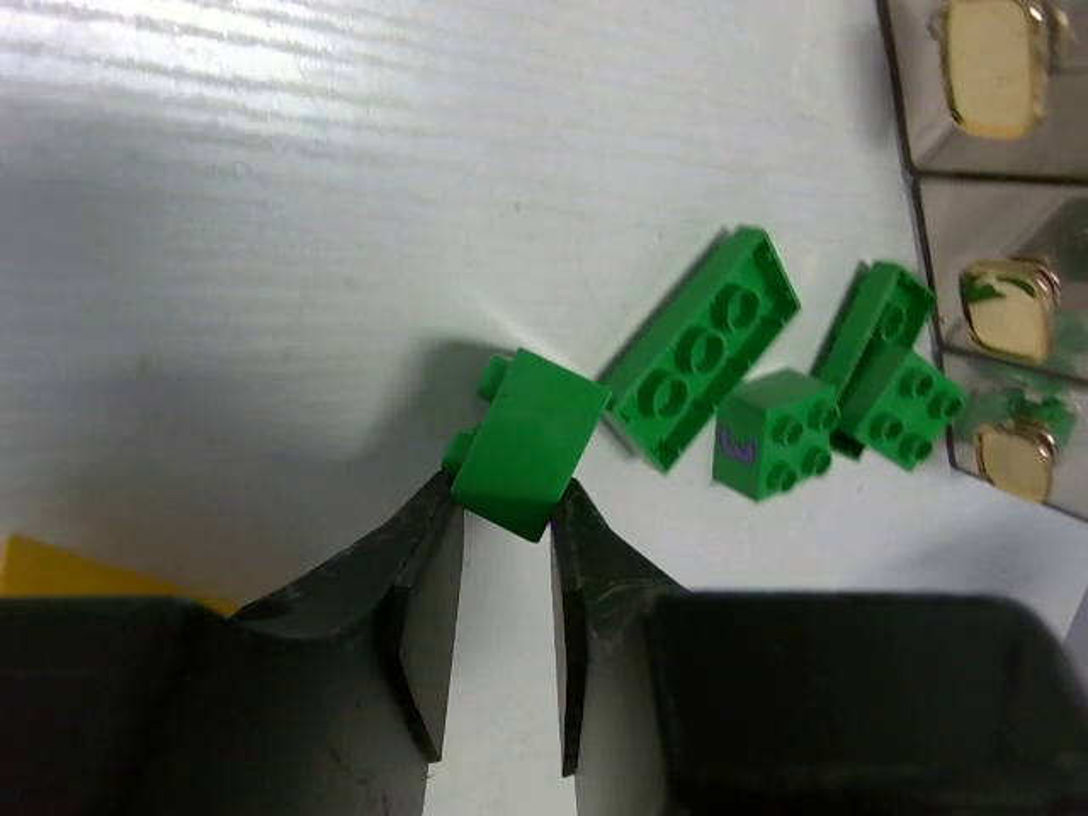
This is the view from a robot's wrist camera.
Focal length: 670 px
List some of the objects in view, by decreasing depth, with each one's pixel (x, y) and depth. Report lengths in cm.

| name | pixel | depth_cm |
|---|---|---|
| yellow object | [1019, 459] | 25.0 |
| yellow object | [1008, 306] | 20.7 |
| yellow object | [997, 55] | 16.3 |
| yellow object | [28, 568] | 11.7 |

